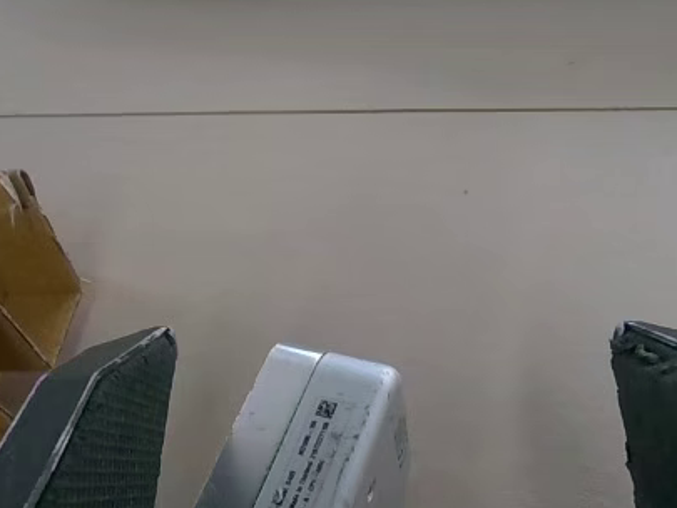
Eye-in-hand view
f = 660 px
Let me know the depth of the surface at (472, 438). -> 5.3 in
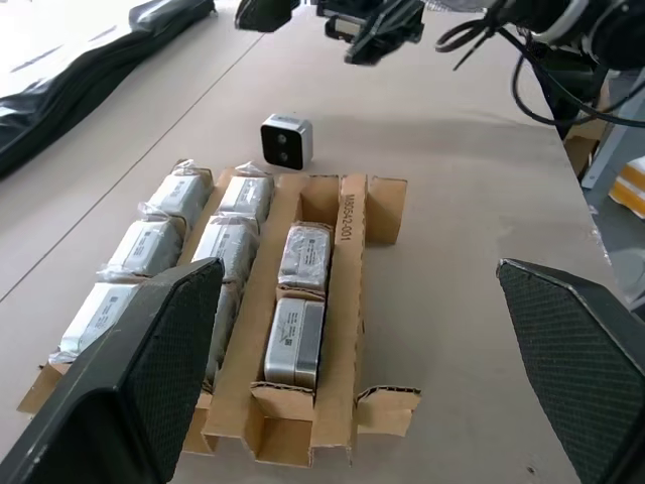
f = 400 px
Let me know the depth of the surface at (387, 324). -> 9.2 in
